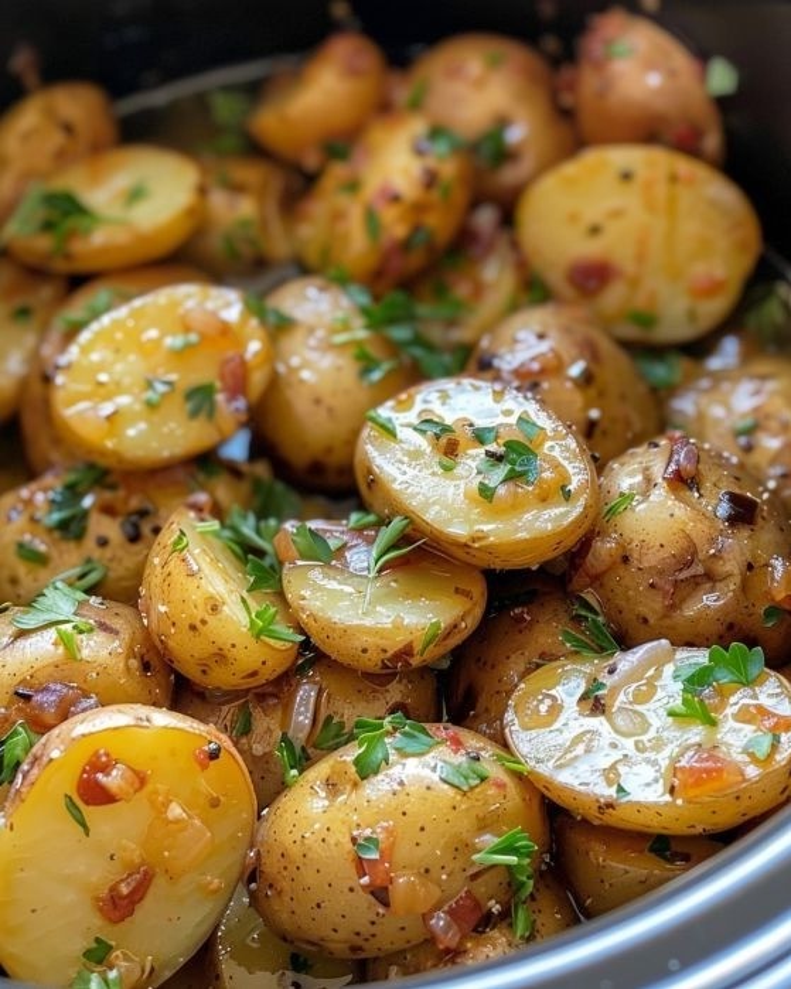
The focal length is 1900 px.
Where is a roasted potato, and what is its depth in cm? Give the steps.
Position in the image: (395, 842)
Endpoints: (256, 907), (522, 777)
Apparent size = √((522 − 256)² + (907 − 777)²) = 296 px
Physical size ≈ 4.8 cm
Depth = focal length × physical size ÷ apparent size = 1900 × 4.8 ÷ 296 = 30.8 cm
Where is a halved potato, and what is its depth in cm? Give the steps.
Position in the image: (477, 471)
Endpoints: (361, 432), (593, 514)
Apparent size = √((593 − 361)² + (514 − 432)²) = 246 px
Physical size ≈ 4.2 cm
Depth = focal length × physical size ÷ apparent size = 1900 × 4.2 ÷ 246 = 32.4 cm
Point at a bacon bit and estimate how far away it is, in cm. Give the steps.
Position in the image: (55, 705)
Endpoints: (23, 712), (95, 695)
Apparent size = √((95 − 23)² + (712 − 695)²) = 74 px
Physical size ≈ 1.3 cm
Depth = focal length × physical size ÷ apparent size = 1900 × 1.3 ÷ 74 = 33.4 cm
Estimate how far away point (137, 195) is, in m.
0.428
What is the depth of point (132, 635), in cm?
33.7
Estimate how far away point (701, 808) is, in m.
0.298
